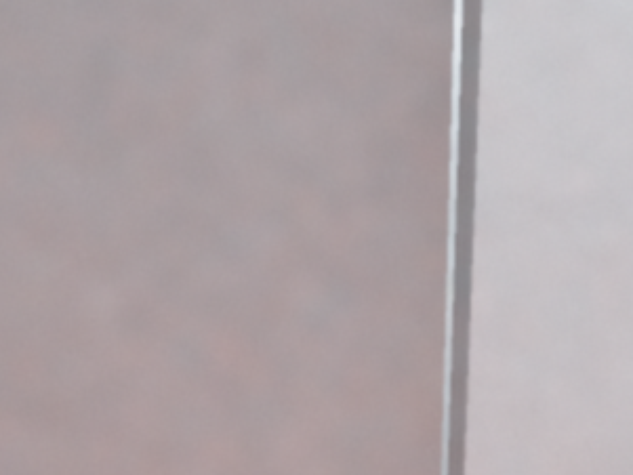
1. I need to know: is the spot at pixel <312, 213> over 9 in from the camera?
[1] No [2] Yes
2
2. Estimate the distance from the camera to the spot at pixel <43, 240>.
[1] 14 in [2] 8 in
1
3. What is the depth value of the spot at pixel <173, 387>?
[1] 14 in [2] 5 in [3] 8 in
1
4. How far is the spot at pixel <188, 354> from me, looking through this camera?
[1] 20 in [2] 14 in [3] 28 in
2
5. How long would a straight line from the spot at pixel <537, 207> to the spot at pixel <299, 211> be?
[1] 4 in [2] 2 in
2
